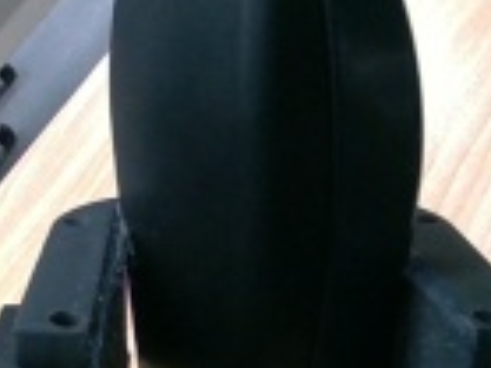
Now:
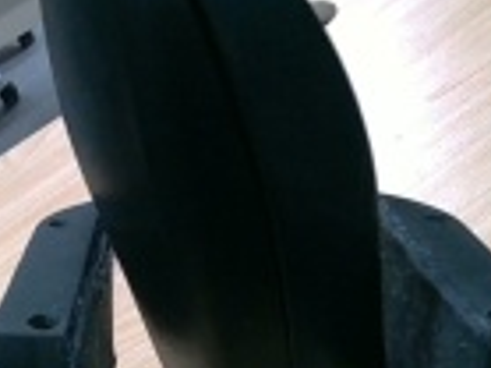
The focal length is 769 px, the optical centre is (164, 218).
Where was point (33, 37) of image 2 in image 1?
[12, 68]
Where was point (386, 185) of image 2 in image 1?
hidden
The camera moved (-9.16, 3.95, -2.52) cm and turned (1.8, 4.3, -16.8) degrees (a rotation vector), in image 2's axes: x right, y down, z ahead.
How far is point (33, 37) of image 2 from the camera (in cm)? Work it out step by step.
Match in image 1: (12, 68)
Lens distortion: small
With the camera's turn undone = (12, 68) rotated by (-1.8, -4.3, 16.8) degrees = (0, 44)
Shift in x = 0 − 33 = -33 px
Pixels from centre = 0 − 164 = -164 px
Depth = (focal length × move right − pixels from centre × move ahead) / shift = (769 × (-9.16) − (-164) × (-2.52)) / (-33) = (-7044.04 − 413.28) / (-33) = -7457.32 / (-33) = 226.0 cm
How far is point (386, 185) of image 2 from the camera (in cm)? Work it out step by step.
Match in image 1: hidden, so can't triangulate
Depth by eye ≈ 40.8 cm
